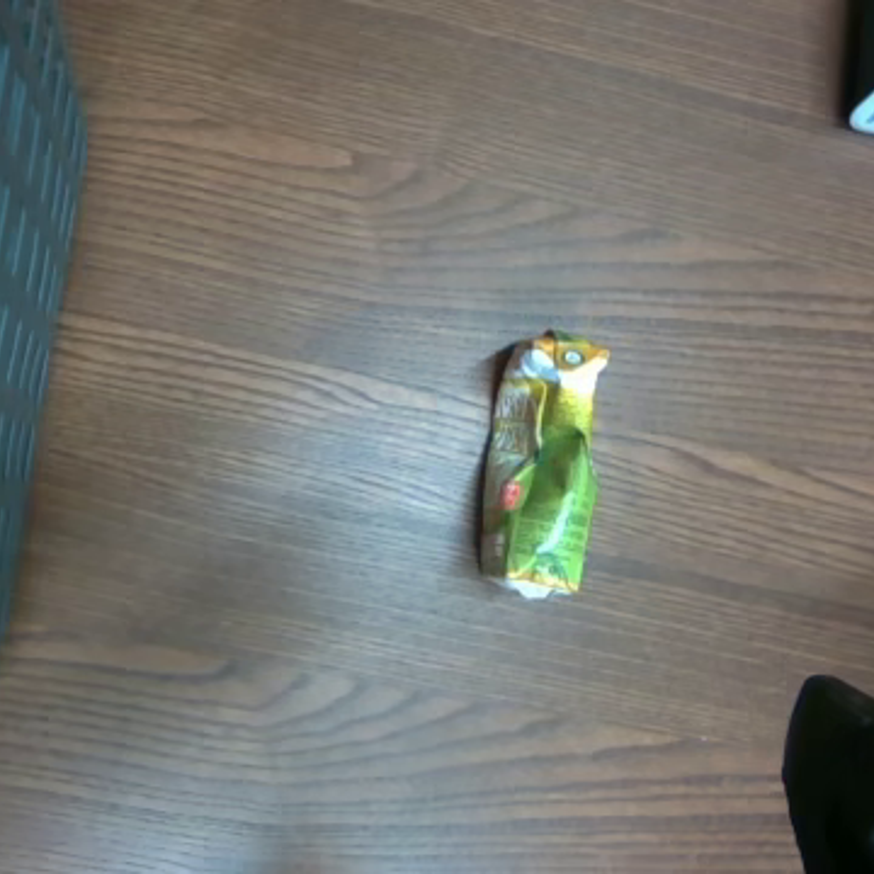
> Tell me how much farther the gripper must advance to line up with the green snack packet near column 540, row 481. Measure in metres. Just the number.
0.273
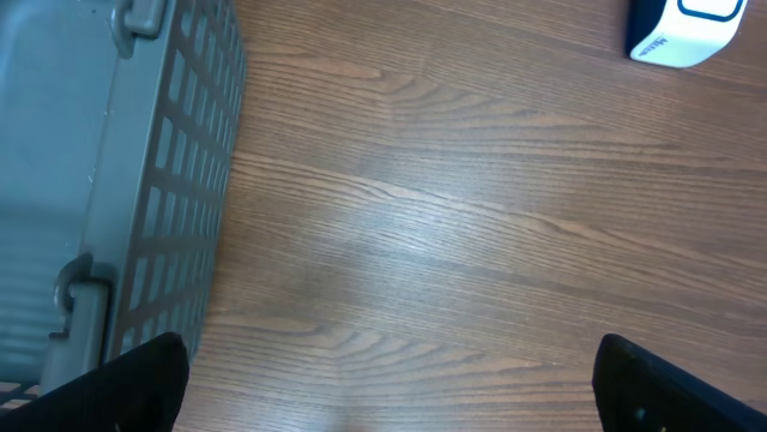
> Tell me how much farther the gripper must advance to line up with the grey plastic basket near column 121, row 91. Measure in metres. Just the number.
0.107
